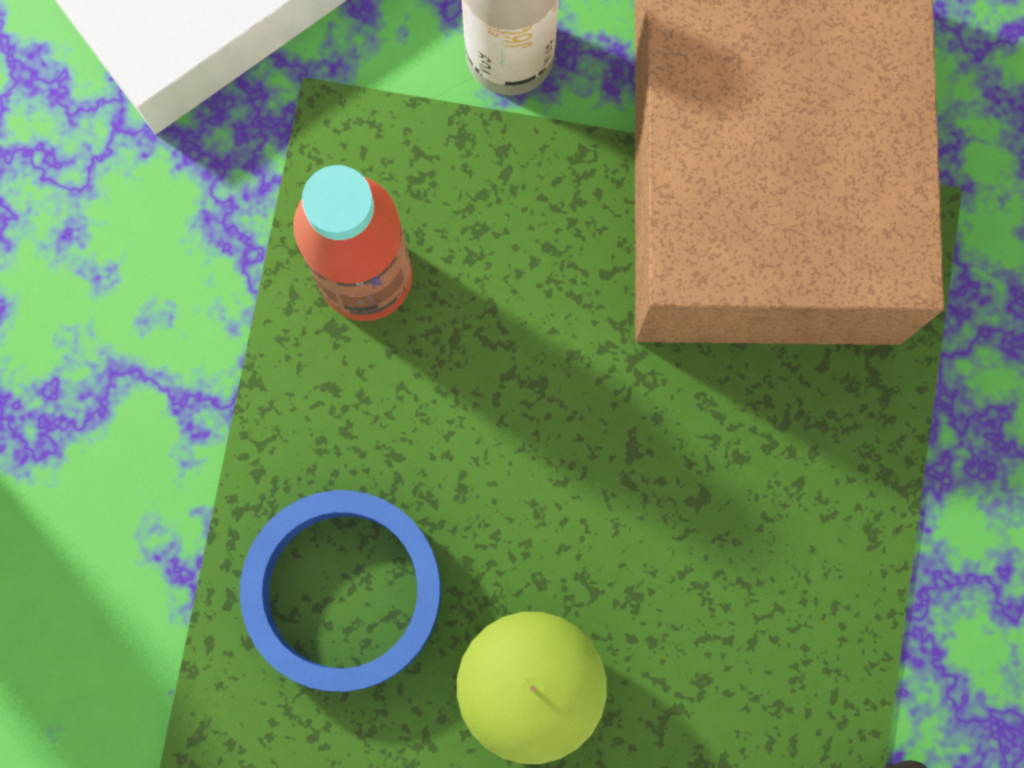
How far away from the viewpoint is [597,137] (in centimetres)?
84.7

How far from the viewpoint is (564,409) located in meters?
0.823

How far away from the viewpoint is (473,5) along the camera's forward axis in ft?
2.477

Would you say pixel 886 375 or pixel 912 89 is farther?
pixel 886 375

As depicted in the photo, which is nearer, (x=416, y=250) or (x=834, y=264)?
(x=834, y=264)

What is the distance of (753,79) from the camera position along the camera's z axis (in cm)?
76.3

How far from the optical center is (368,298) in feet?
2.565

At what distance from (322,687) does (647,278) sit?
25.1 centimetres

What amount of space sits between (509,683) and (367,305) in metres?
0.199

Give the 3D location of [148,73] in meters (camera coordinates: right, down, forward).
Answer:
(-0.183, -0.157, 0.810)

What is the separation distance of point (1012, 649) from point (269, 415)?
1.289 ft

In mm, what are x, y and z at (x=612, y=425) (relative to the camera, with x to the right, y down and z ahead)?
(51, 21, 821)

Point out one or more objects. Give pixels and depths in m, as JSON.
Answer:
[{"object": "bottle", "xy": [353, 243], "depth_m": 0.714}]

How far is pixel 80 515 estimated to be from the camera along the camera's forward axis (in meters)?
0.815

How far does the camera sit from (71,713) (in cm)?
79.8

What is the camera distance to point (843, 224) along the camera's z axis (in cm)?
75.1

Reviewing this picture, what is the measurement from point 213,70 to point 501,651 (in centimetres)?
33.3

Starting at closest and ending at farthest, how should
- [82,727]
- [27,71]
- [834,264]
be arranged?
1. [834,264]
2. [82,727]
3. [27,71]
